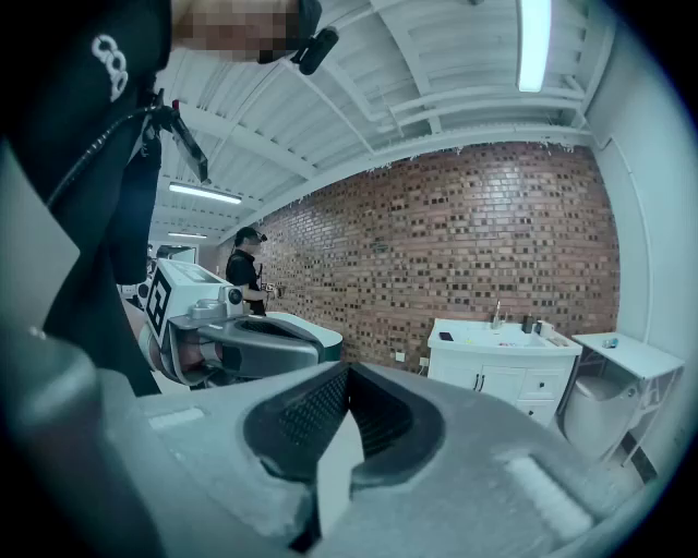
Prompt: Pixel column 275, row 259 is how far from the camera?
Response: Along the camera's viewing axis, pixel column 275, row 259 is 2322 mm out.

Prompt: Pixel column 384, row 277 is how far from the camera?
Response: Along the camera's viewing axis, pixel column 384, row 277 is 1380 mm out.

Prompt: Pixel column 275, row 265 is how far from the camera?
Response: Along the camera's viewing axis, pixel column 275, row 265 is 2329 mm out.

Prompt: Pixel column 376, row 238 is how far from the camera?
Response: Along the camera's viewing axis, pixel column 376, row 238 is 1401 mm out.

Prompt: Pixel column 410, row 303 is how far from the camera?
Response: Along the camera's viewing axis, pixel column 410, row 303 is 1260 mm out.

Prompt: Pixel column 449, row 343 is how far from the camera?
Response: Along the camera's viewing axis, pixel column 449, row 343 is 736 mm out.

